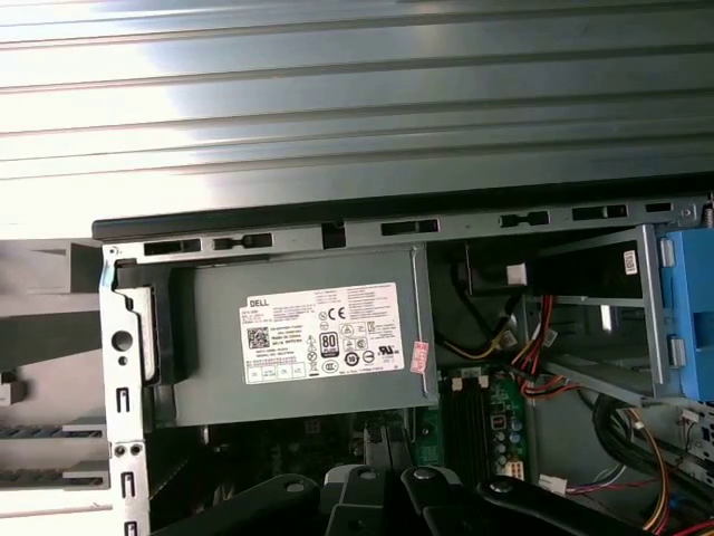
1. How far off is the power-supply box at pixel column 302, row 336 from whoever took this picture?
Around 21.5 cm
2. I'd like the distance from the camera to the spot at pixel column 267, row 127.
Around 38.0 cm
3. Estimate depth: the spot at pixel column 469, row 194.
Around 20.9 cm
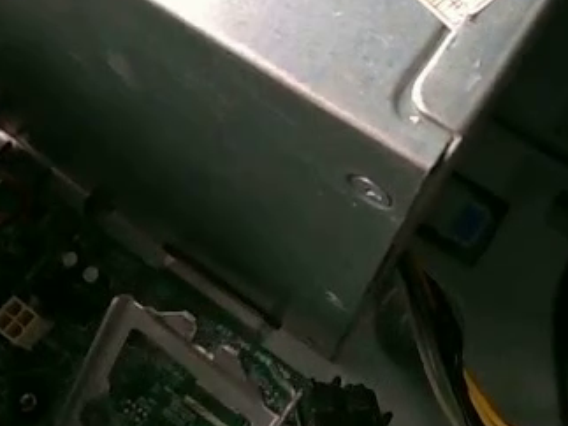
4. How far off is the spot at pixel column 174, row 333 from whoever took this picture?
Around 20.4 cm
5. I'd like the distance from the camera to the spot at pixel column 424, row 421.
Around 20.6 cm
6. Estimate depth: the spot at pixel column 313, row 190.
Around 9.4 cm
